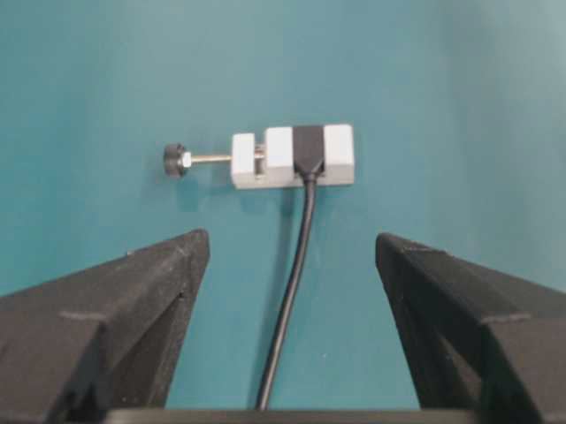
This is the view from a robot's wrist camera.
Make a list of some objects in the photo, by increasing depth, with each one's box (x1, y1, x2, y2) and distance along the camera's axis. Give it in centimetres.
black cable: [256, 175, 317, 411], 26.3 cm
white clamp block: [231, 125, 355, 189], 29.7 cm

